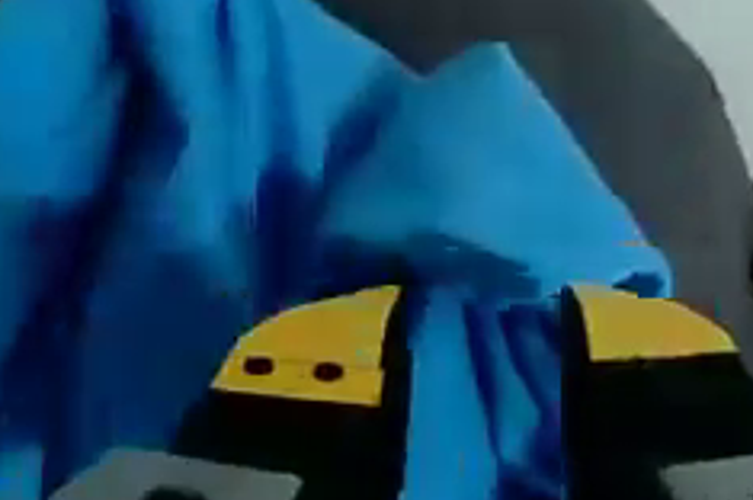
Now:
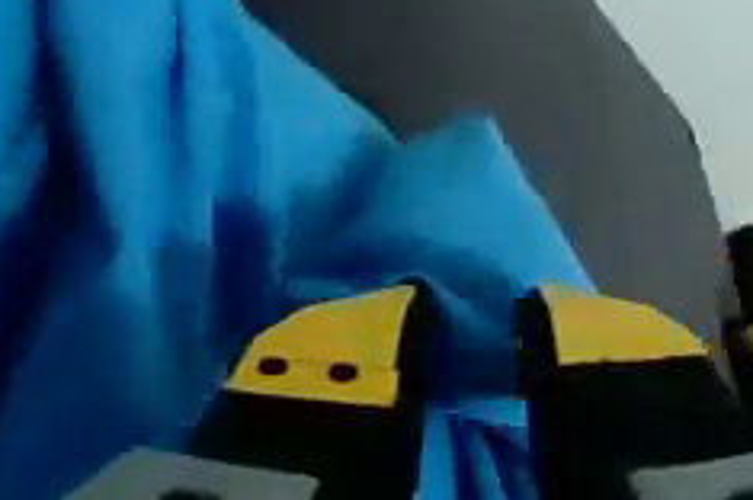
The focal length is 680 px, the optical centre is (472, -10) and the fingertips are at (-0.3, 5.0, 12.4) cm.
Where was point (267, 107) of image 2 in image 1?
[296, 61]
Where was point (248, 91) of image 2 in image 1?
[280, 49]
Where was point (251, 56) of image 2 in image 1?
[283, 18]
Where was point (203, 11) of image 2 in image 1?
out of view
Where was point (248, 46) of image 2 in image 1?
[280, 11]
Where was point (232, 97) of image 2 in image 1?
[268, 54]
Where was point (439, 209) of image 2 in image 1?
[463, 135]
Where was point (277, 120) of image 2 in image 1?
[305, 71]
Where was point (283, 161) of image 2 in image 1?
[314, 105]
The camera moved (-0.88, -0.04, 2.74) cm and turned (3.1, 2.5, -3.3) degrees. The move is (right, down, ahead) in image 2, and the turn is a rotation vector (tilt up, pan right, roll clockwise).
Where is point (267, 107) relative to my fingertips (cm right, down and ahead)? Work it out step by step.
Match in image 1: (296, 61)
Lens distortion: too large to triangulate
Depth by eye ≈ 14.1 cm
Right of the camera ≈ -4.4 cm
Down from the camera ≈ 2.5 cm
Offset = (right, down, depth) - fingertips = (-4.4, 2.5, 14.1) - (-0.3, 5.0, 12.4) = (-4.1, -2.5, 1.7) cm
Between the fingers? no
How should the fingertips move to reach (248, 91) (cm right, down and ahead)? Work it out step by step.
Match in image 1: (280, 49)
Lens distortion: too large to triangulate
Depth by eye ≈ 13.8 cm
Right of the camera ≈ -4.8 cm
Down from the camera ≈ 2.1 cm
Offset = (right, down, depth) - fingertips = (-4.8, 2.1, 13.8) - (-0.3, 5.0, 12.4) = (-4.5, -2.9, 1.4) cm
Between the fingers? no
